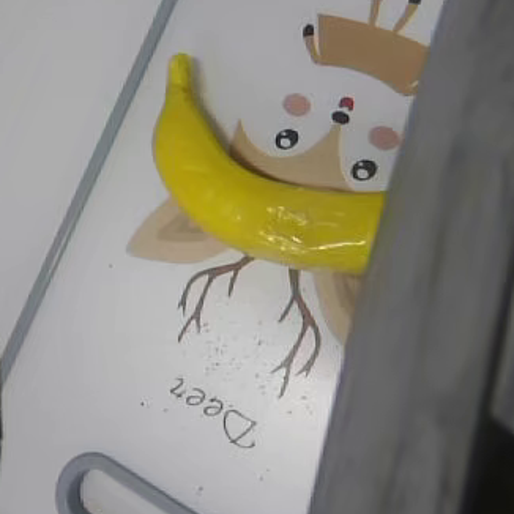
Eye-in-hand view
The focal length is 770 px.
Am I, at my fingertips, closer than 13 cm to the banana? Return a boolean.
False
